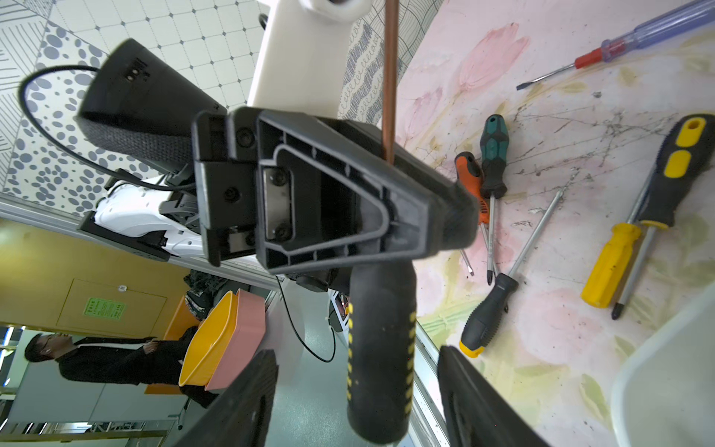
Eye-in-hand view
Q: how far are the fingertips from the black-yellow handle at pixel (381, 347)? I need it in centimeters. 1.5
